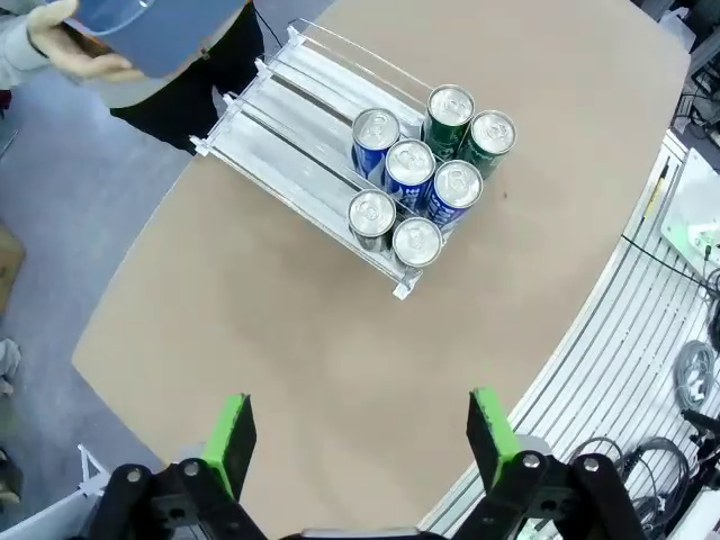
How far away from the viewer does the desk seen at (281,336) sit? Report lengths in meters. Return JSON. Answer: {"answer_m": 0.539}
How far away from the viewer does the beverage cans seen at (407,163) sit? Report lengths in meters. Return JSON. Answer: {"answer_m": 0.405}
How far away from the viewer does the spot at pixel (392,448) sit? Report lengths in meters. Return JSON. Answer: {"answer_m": 0.522}
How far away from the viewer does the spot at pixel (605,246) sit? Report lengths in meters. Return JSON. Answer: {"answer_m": 0.530}
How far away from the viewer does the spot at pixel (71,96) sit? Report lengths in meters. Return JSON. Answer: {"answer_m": 1.568}
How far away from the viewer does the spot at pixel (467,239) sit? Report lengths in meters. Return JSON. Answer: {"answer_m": 0.539}
